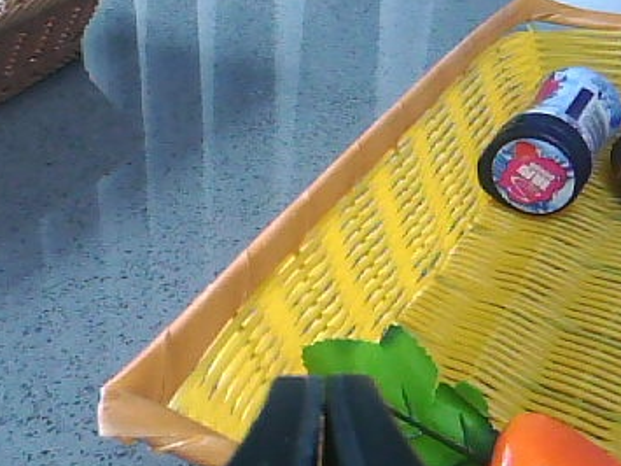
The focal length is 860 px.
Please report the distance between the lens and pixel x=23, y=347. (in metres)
Roughly 0.354 m
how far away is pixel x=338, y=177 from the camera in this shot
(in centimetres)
Roughly 31.8 cm
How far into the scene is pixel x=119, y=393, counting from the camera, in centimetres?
Roughly 22.7 cm
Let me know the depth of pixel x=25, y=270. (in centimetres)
Roughly 39.6 cm
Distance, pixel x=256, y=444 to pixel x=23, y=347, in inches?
Roughly 11.3 in
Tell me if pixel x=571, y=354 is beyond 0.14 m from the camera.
Yes
